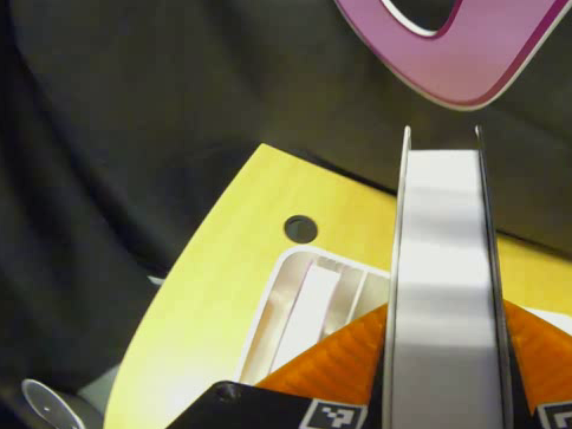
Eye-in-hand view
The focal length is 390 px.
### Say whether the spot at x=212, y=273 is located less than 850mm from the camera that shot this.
yes

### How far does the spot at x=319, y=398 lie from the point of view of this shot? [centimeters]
9.0

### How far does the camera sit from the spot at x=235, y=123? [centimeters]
60.7

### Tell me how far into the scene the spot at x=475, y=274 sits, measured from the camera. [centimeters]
12.0

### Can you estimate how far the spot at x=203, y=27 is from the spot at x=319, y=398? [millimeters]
500

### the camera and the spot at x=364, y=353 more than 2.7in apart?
yes

